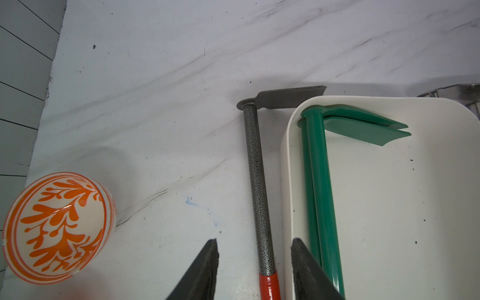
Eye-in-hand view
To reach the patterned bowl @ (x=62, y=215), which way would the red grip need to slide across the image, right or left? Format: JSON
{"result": "left"}
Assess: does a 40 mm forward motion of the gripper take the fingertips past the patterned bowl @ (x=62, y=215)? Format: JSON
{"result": false}
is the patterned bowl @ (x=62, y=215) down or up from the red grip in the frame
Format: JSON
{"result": "up"}
